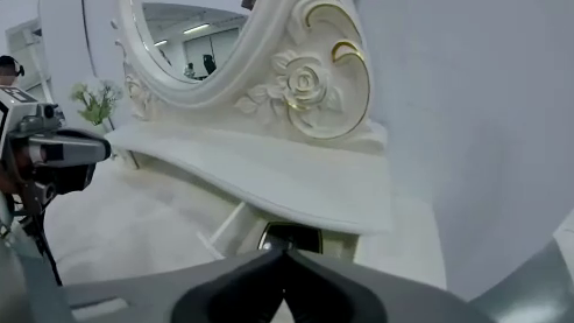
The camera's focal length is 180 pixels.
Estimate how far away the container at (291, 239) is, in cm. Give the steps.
Real span ≈ 7.2 cm
Opposite edges: (260, 234), (322, 239)
Span in pixels = sqrt((322 - 260)^2 + (239 - 234)^2) = 62 px
Distance from the camera = focal length * real span / span in pixels = 180 * 7.2 / 62 = 20.9 cm
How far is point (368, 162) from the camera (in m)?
0.24
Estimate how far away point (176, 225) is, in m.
0.26
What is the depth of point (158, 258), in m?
0.21
